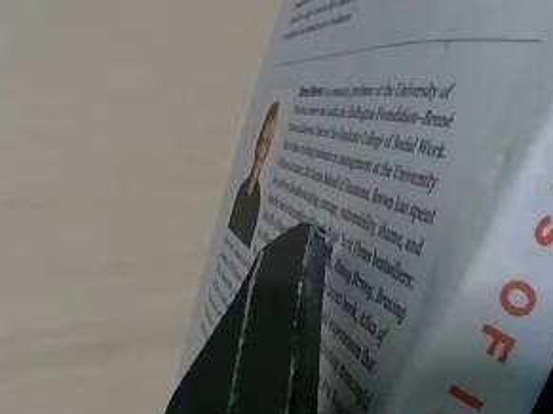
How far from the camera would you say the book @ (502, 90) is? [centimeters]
8.1
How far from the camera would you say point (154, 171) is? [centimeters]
49.0
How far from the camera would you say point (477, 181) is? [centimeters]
7.7
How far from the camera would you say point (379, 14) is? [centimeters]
13.7
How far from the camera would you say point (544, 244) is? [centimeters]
6.8
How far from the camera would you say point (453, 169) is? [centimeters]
8.4
